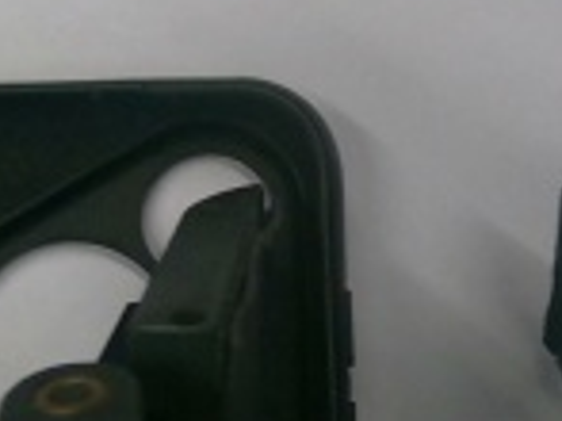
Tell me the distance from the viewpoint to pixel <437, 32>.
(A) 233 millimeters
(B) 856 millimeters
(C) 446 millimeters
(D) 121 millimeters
D
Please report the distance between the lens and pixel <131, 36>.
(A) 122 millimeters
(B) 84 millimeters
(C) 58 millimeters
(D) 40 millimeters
A
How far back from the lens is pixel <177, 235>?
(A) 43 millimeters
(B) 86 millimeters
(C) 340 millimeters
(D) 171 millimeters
B
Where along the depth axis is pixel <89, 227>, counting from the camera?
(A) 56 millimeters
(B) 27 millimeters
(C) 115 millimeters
C
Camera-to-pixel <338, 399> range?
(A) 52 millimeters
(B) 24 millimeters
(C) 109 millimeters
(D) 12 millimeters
C
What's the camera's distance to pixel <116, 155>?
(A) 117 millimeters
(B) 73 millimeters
A
